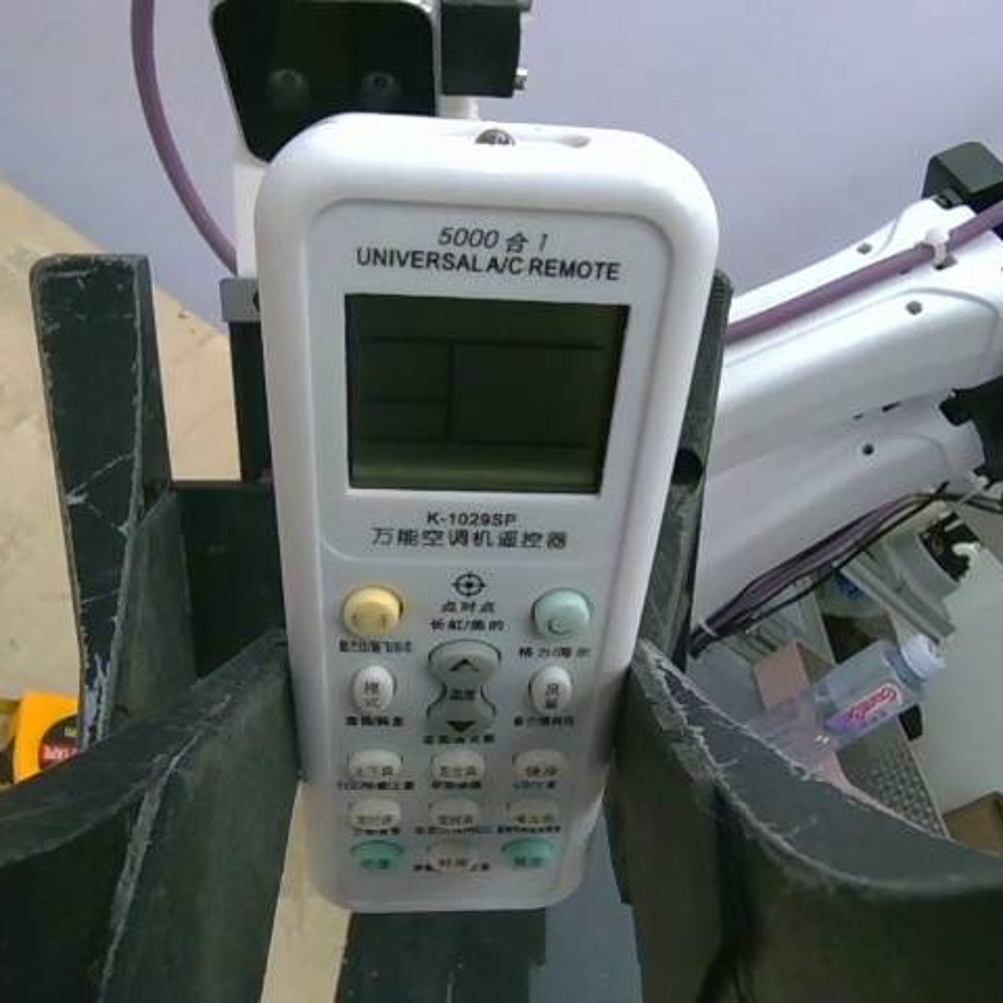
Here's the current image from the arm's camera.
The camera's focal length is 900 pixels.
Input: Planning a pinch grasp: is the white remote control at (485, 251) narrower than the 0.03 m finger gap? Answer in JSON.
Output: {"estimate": false}
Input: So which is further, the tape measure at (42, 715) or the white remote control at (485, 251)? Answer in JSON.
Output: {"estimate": "tape measure"}
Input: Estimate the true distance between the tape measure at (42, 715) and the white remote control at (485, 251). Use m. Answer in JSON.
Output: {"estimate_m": 0.347}
